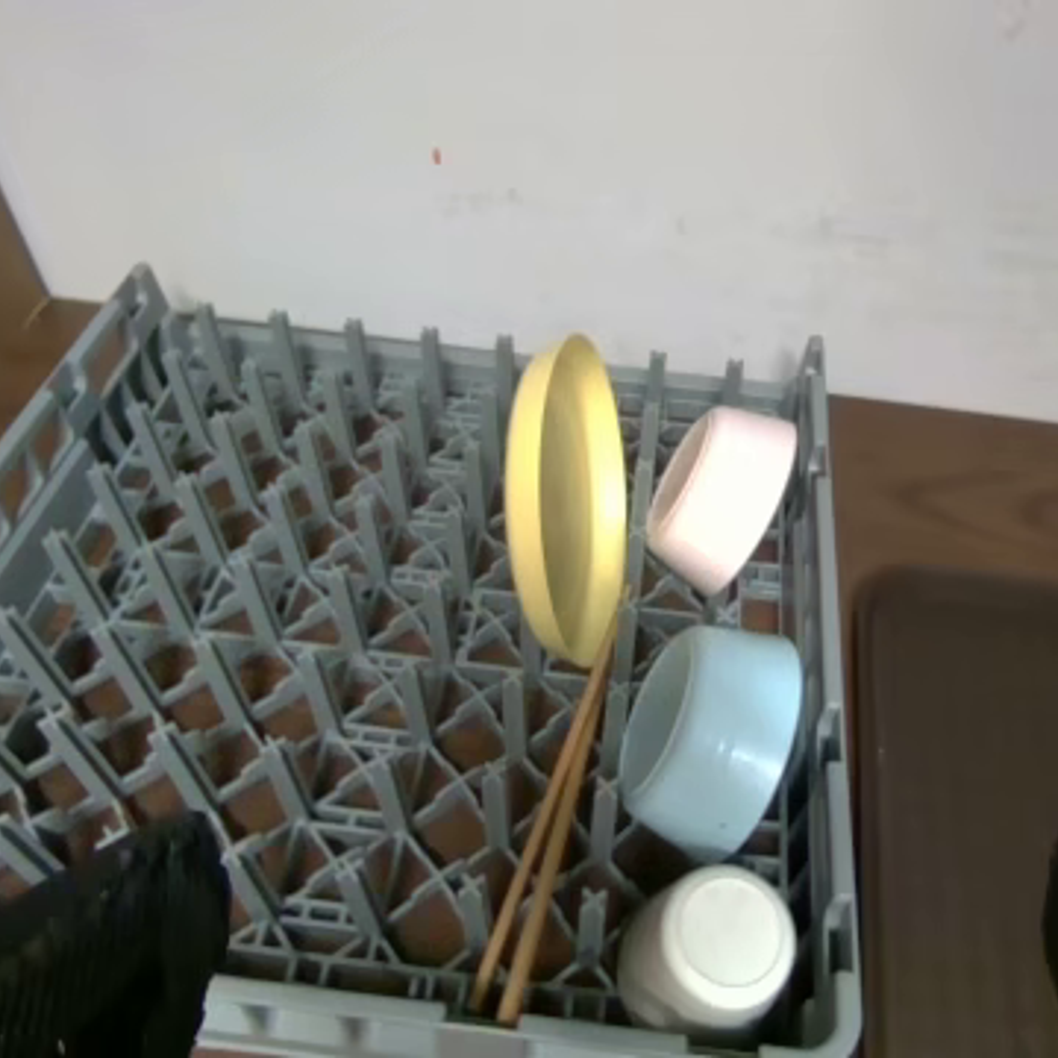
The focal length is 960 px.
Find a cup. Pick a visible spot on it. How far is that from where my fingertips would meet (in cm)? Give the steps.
Where the fingertips would meet: pixel (615, 869), depth ≈ 9.5 cm
Cup: pixel (706, 750), depth ≈ 42.4 cm
Ahead = object depth - fingertip depth = 42.4 - 9.5 = 32.9 cm
Right of the fingertips ≈ 3.7 cm
Down from the fingertips ≈ 6.4 cm
Distance = sqrt(ahead^2 + right^2 + down^2) = sqrt(32.9^2 + 3.7^2 + 6.4^2) = 33.7 cm
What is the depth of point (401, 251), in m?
0.724
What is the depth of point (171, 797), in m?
0.515
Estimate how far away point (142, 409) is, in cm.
61.7
